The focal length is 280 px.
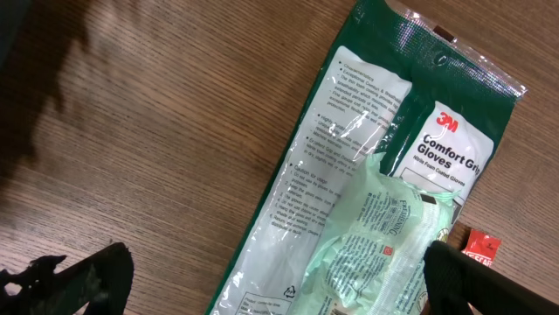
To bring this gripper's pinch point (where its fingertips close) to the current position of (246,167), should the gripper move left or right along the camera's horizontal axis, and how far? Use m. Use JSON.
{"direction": "left", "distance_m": 0.021}

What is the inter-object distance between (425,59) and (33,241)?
26.8 centimetres

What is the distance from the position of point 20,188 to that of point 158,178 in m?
0.077

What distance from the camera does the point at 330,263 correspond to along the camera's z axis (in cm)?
15.8

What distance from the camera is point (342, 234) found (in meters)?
0.155

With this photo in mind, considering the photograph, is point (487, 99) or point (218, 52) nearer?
point (218, 52)

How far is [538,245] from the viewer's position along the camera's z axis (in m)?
0.215

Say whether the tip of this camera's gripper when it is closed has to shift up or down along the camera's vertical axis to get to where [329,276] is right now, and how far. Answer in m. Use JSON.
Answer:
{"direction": "down", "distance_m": 0.032}

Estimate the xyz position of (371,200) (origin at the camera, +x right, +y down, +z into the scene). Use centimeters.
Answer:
(4.9, 2.3, 15.2)

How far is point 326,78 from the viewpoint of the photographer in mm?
175

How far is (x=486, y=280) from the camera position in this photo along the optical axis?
2.68 inches

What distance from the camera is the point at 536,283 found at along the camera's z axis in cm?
21.8

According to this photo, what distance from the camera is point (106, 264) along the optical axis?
80 mm

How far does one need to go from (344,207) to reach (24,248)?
0.192m

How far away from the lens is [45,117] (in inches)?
6.34

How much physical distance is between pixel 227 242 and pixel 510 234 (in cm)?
20.9

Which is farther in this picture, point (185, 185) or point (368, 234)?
point (185, 185)

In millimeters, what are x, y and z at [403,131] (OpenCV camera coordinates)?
(78, -17, 179)

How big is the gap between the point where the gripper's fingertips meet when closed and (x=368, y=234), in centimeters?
7.4

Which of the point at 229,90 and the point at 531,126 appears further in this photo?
the point at 531,126

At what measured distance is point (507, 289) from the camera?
0.210ft

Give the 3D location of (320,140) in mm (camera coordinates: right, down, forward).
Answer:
(25, -11, 179)

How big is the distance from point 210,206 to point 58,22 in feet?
0.443

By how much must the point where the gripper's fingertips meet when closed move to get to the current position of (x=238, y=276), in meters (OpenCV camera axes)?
(-0.026, 0.043, 0.089)

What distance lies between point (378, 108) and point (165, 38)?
0.135m

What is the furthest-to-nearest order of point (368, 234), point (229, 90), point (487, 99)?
point (487, 99), point (229, 90), point (368, 234)

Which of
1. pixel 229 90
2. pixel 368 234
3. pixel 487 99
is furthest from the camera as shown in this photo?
pixel 487 99
